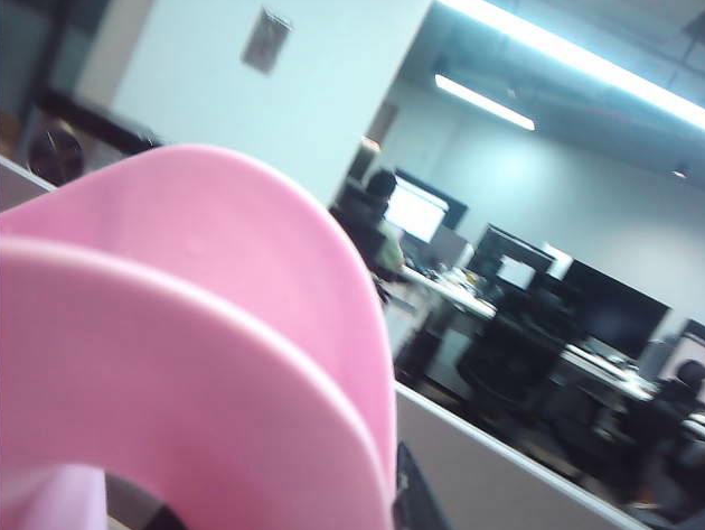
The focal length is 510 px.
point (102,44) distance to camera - 1.951 meters
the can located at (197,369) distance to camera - 0.066 meters
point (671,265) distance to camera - 4.424 meters
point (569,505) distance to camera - 0.519 meters
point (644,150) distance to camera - 4.730 meters
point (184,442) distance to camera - 0.069 meters
